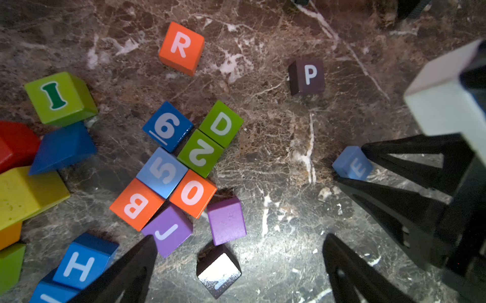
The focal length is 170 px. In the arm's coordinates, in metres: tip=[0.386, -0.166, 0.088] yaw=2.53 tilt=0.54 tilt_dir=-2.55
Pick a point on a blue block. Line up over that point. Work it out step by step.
Blue block: pixel (167, 126)
Spot straight below the gripper: (225, 210)
Offset right in the picture ~ -0.048 m
Offset up in the picture ~ 0.068 m
Picture right, in the arm's axes = (cos(yaw), sin(yaw)) = (cos(2.53), sin(2.53)) = (-0.819, 0.574)
Picture up, in the arm's axes = (-sin(yaw), cos(yaw)) = (-0.574, -0.819)
Move = offset right * picture right + offset up * picture up = -0.048 * (-0.819, 0.574) + 0.068 * (-0.574, -0.819) = (0.000, -0.083) m
New position = tip + move = (0.386, -0.166) + (0.000, -0.083) = (0.386, -0.249) m
Length of the move = sqrt(0.000**2 + (-0.083)**2) = 0.083 m
Lined up before the move (within 0.02 m)? 0.083 >= 0.02, so no
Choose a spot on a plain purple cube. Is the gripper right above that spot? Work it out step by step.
Plain purple cube: pixel (225, 213)
Spot straight below the gripper: (225, 210)
Offset right in the picture ~ 0.000 m
Offset up in the picture ~ -0.003 m
Picture right, in the arm's axes = (cos(yaw), sin(yaw)) = (cos(2.53), sin(2.53)) = (-0.819, 0.574)
Picture up, in the arm's axes = (-sin(yaw), cos(yaw)) = (-0.574, -0.819)
Move = offset right * picture right + offset up * picture up = 0.000 * (-0.819, 0.574) + (-0.003) * (-0.574, -0.819) = (0.002, 0.002) m
New position = tip + move = (0.386, -0.166) + (0.002, 0.002) = (0.388, -0.164) m
Length of the move = sqrt(0.002**2 + 0.002**2) = 0.003 m
Lined up (within 0.02 m)? 0.003 < 0.02, so yes
